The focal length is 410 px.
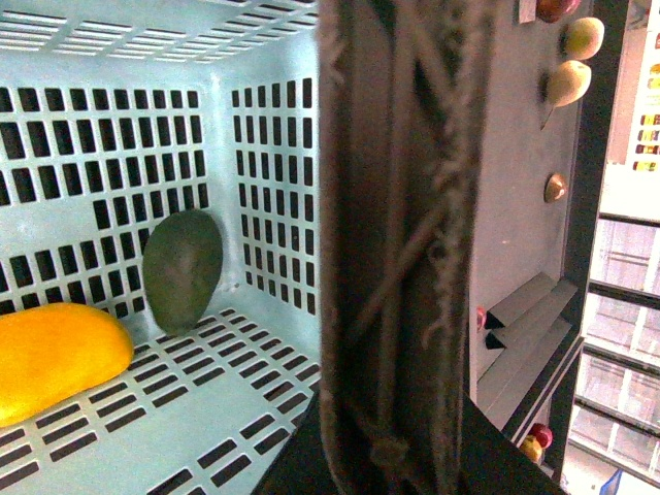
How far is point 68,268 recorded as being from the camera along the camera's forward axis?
278 mm

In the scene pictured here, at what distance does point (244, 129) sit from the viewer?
31.9 centimetres

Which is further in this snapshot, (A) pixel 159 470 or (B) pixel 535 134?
(B) pixel 535 134

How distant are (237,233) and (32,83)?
0.170m

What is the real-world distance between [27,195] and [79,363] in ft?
0.358

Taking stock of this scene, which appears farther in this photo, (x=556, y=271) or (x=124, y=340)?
(x=556, y=271)

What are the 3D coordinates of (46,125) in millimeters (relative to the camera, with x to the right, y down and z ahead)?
(-173, -70, 252)

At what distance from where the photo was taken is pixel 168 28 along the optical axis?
0.707 feet

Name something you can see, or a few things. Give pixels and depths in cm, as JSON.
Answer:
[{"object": "avocado", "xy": [183, 270], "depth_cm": 30.7}, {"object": "mango", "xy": [52, 356], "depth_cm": 24.8}]

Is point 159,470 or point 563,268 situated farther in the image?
point 563,268

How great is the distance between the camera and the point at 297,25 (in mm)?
228

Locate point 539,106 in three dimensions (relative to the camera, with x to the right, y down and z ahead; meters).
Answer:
(0.474, -0.303, 0.939)

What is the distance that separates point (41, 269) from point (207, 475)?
0.169 meters

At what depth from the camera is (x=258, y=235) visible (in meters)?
0.343

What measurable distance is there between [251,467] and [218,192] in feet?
0.678

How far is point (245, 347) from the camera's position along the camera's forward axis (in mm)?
322

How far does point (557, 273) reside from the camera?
138.5 centimetres

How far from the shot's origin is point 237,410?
0.880ft
